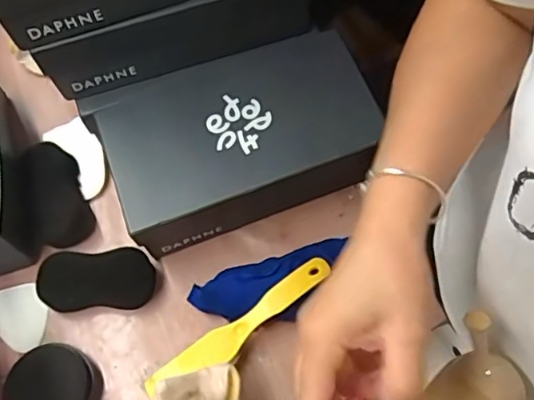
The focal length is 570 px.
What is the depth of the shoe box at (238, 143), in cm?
66.0
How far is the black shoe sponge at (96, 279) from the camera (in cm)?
65.3
